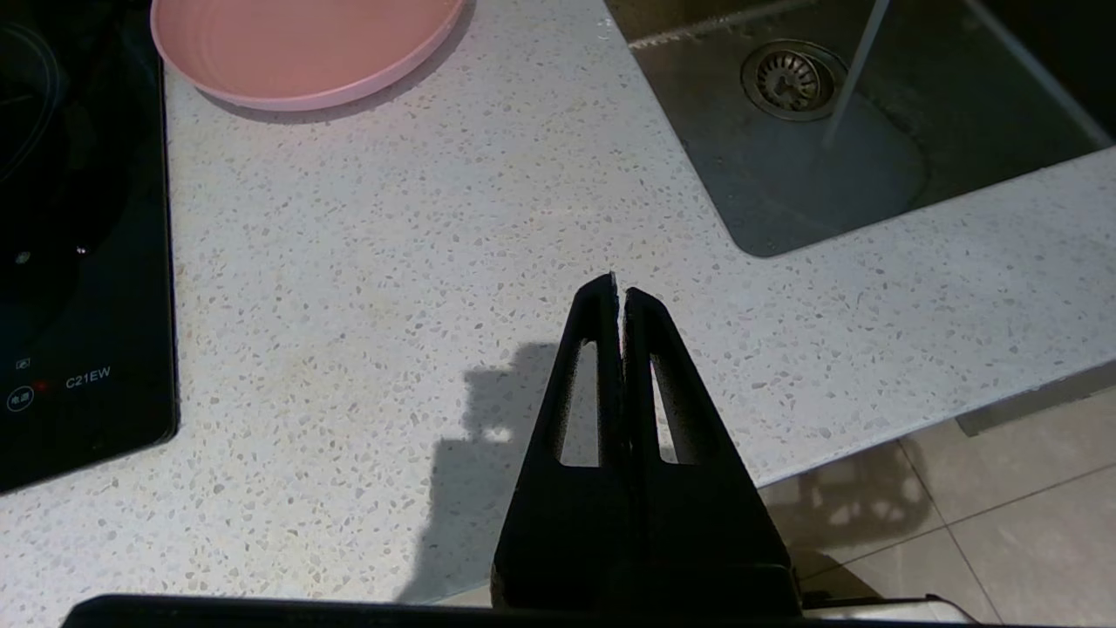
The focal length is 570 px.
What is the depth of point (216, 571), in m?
0.245
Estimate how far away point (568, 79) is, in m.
0.346
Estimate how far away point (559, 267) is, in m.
0.296
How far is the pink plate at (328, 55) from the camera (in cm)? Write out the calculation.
Real span ≈ 15.2 cm
Edges: (161, 55), (429, 55)
Span in pixels = 429 − 161 = 268 px
Distance = focal length × real span / span in pixels = 570 × 15.2 / 268 = 32.3 cm
